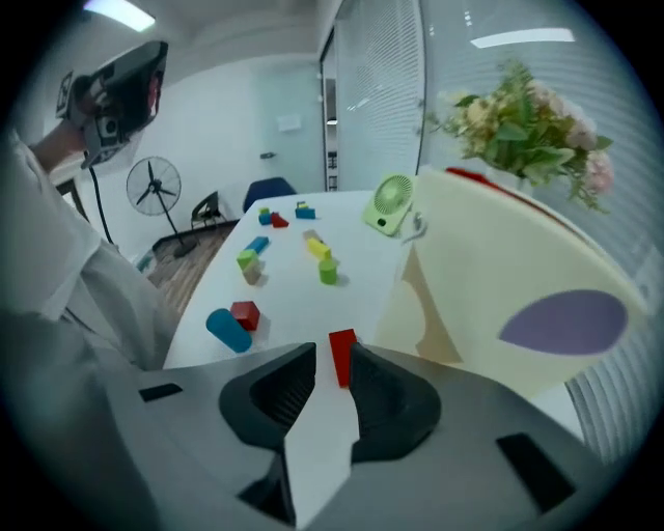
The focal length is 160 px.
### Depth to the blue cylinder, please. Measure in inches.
approx. 5.5 inches

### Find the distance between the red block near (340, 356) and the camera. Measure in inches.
approx. 6.3 inches

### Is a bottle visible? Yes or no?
no

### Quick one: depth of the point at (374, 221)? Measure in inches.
approx. 16.0 inches

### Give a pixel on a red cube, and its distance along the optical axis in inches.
(244, 313), 7.0 inches

